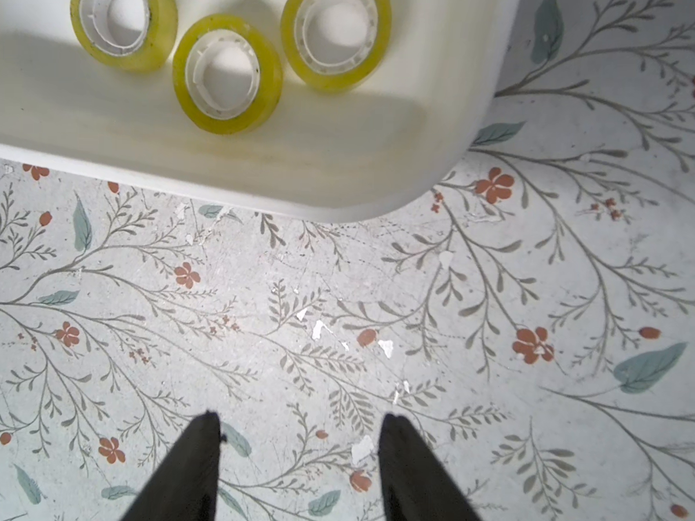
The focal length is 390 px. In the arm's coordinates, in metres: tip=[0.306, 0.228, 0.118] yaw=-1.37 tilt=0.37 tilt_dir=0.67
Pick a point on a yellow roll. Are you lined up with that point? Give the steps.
Yellow roll: at (225, 59)
Going straight down, the gripper lands at: (345, 289)
Gap right in the picture ≈ -0.061 m
Gap up in the picture ≈ 0.107 m
Picture right, in the arm's axes = (cos(yaw), sin(yaw)) = (cos(-1.37), sin(-1.37)) = (0.199, -0.980)
Picture up, in the arm's axes = (-sin(yaw), cos(yaw)) = (0.980, 0.199)
Move = gap right × picture right + gap up × picture up = -0.061 × (0.199, -0.980) + 0.107 × (0.980, 0.199) = (0.093, 0.081) m
Goal = tip + move = (0.306, 0.228) + (0.093, 0.081) = (0.399, 0.309) m
Length of the move = √(0.093² + 0.081²) = 0.123 m
Lined up (within 0.02 m)? 0.123 ≥ 0.02, so no
